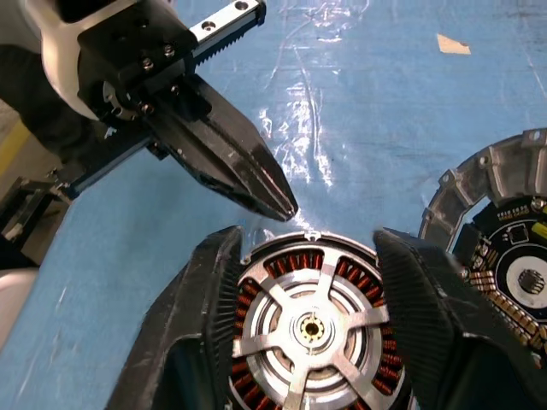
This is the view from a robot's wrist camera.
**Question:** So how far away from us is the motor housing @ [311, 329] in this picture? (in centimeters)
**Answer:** I'd say 14.5 cm.

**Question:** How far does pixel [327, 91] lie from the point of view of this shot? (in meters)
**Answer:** Maybe 0.270 m.

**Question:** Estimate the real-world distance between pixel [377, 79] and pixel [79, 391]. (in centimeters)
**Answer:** I'd say 28.9 cm.

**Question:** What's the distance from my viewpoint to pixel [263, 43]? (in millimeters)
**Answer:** It's roughly 310 mm from the lens.

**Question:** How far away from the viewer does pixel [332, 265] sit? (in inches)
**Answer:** Looks like 6.3 in.

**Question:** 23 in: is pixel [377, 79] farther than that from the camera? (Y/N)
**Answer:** N

